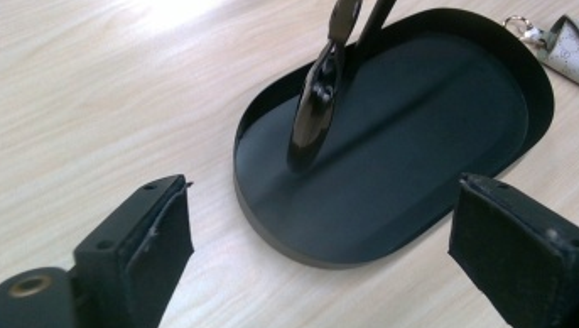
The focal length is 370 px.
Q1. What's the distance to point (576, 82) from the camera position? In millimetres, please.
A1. 362

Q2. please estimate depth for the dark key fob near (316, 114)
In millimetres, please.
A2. 190

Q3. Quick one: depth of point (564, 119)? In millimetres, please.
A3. 344

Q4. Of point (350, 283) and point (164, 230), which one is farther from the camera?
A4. point (350, 283)

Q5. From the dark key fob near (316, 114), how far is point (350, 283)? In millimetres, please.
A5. 130

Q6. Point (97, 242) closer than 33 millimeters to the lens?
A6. No

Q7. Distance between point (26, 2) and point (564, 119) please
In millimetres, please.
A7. 497

